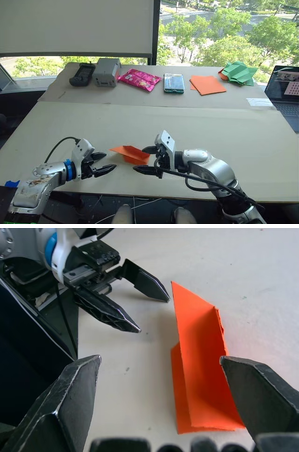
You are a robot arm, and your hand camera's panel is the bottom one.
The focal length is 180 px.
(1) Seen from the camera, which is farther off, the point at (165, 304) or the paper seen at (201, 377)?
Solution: point at (165, 304)
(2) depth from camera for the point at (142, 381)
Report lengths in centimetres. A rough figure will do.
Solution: 18
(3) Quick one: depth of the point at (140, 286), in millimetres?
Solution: 220
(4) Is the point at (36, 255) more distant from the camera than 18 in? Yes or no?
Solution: no
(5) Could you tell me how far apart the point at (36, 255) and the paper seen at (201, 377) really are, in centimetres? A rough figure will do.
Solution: 22
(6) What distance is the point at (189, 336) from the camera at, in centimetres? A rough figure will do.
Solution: 15
